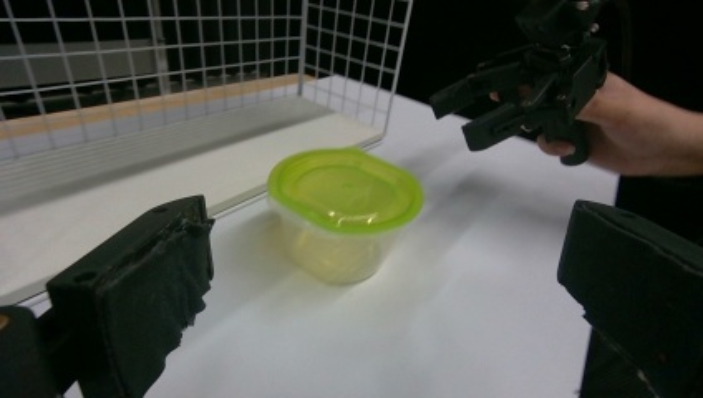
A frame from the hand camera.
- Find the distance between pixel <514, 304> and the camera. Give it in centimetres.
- ~26.4 cm.
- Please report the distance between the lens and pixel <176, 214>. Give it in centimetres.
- ~7.7 cm.
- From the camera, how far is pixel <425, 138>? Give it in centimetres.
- ~50.7 cm.
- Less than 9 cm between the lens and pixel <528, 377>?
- No.
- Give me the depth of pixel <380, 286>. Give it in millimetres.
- ~260 mm.
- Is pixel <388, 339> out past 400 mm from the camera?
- No.
